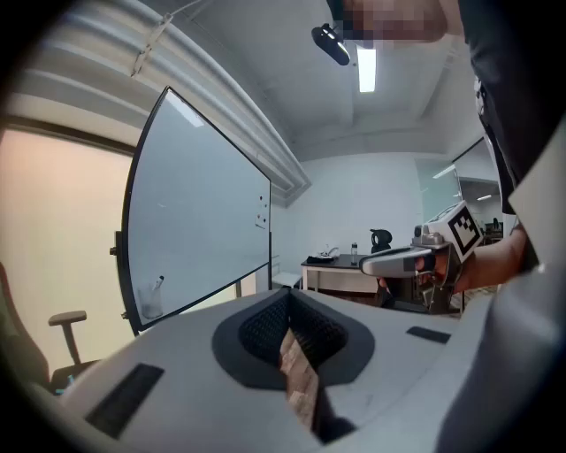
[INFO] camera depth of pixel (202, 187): 57 centimetres
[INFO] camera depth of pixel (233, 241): 81 centimetres
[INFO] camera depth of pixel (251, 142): 118 centimetres
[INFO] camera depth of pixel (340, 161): 217 centimetres
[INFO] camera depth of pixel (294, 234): 244 centimetres
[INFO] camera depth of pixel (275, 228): 245 centimetres
